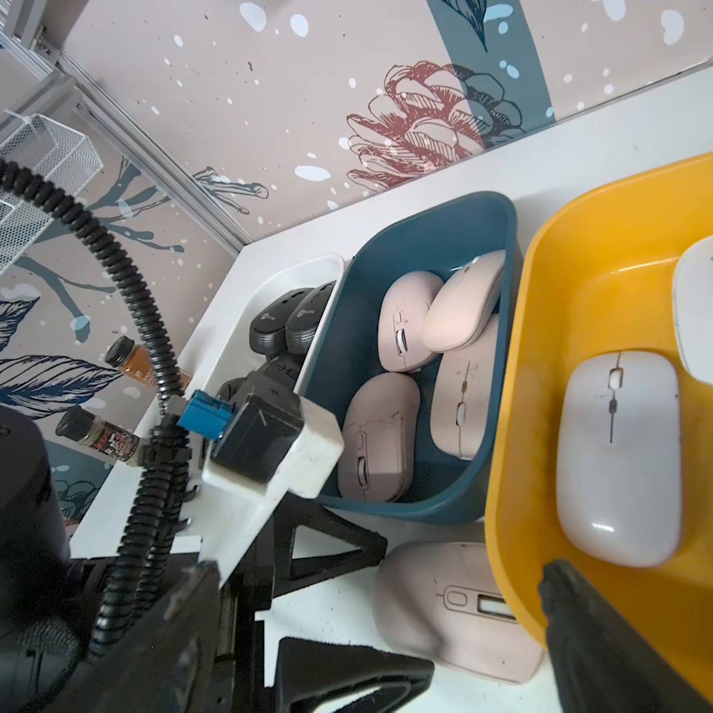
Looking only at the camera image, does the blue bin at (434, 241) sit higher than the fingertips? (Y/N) Y.
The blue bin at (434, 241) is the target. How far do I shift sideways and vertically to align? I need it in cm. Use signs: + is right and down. [4.6, -0.9]
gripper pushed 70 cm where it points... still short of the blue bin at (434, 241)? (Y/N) N.
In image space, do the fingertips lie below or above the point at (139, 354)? Below.
